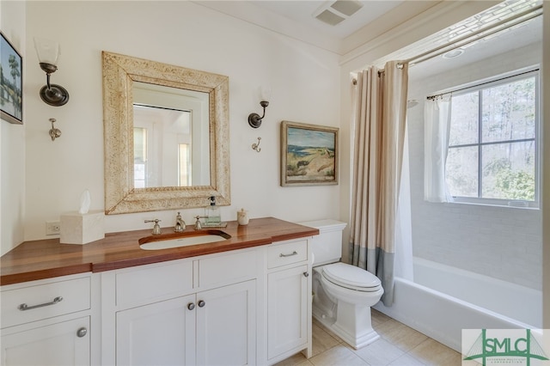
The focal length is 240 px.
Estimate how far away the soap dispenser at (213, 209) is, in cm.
178.5
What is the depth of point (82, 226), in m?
1.28
